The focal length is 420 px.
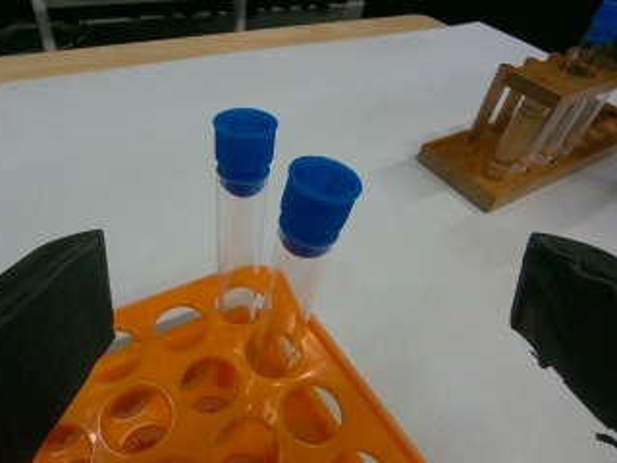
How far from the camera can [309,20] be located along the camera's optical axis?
91.22 inches

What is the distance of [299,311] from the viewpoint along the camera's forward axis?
11.7cm

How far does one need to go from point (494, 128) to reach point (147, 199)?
270mm

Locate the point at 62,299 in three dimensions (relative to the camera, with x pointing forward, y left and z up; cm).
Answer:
(6.6, 4.1, -1.1)

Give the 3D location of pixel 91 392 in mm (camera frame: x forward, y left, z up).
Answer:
(116, 63, -47)

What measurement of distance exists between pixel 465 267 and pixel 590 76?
0.14 metres

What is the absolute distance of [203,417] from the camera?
118 mm

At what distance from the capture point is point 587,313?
0.07 meters

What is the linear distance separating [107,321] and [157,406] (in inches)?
2.04

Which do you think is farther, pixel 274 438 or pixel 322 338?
pixel 322 338

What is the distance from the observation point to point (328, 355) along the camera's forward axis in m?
0.14

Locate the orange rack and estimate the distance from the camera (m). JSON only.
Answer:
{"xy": [191, 384], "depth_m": 0.128}

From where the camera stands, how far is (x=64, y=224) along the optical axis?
22.1 centimetres

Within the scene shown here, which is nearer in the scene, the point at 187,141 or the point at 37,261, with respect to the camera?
the point at 37,261

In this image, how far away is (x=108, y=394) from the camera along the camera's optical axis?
0.12 meters

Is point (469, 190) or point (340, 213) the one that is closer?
point (340, 213)

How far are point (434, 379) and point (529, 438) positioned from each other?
1.69 inches

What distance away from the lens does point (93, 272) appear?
0.08 metres
